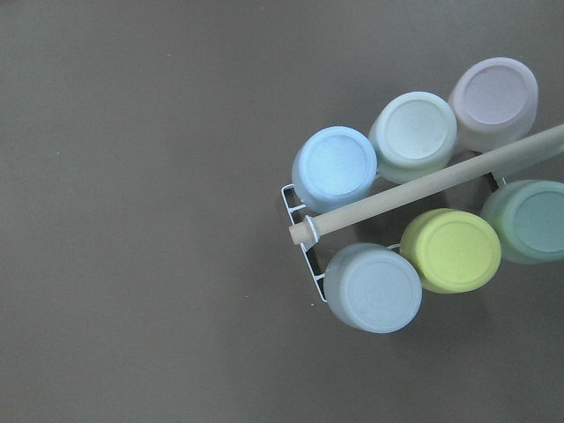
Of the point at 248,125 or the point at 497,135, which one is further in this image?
the point at 248,125

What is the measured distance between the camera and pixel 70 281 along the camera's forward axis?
0.450 metres

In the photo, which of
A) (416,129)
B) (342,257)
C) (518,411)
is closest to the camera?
(416,129)

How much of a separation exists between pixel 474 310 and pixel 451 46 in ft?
0.992

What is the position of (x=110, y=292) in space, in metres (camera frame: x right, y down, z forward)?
(-0.188, 0.085, 0.447)

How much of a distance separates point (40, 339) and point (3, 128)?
0.248 m

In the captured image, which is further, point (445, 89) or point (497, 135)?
point (445, 89)

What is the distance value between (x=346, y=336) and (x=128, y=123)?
34.2cm

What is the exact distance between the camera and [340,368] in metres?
0.429

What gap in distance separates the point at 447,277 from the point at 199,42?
383mm

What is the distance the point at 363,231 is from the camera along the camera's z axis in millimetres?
451

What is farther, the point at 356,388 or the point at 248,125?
the point at 248,125

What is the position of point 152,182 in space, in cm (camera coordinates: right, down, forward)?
(-14.7, -3.5, 46.4)

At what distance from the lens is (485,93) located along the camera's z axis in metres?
0.310

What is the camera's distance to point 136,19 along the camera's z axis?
49.4 centimetres

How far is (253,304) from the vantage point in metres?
0.441

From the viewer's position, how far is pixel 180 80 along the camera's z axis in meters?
0.481

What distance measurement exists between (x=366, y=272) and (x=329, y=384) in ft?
0.642

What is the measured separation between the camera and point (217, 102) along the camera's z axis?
47.6 cm

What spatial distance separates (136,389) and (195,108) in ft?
1.034

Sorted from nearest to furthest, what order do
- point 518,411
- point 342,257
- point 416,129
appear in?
point 416,129 < point 342,257 < point 518,411

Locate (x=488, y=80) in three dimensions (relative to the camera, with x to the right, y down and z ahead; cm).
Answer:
(15.5, -10.0, 30.8)

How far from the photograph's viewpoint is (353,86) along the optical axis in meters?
0.475
